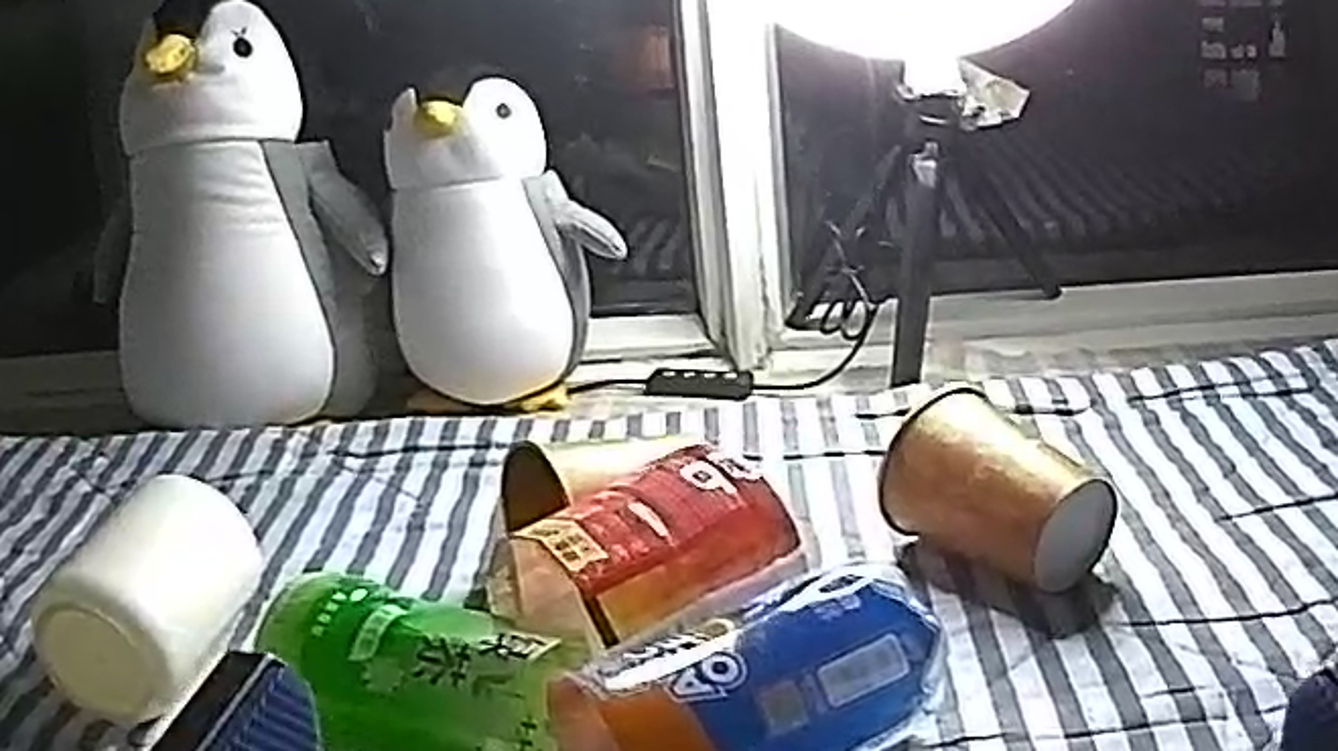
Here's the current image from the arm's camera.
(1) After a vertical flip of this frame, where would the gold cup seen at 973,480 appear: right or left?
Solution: right
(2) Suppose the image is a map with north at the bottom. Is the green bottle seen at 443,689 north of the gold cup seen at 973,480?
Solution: yes
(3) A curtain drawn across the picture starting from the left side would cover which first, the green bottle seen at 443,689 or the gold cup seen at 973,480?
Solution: the green bottle
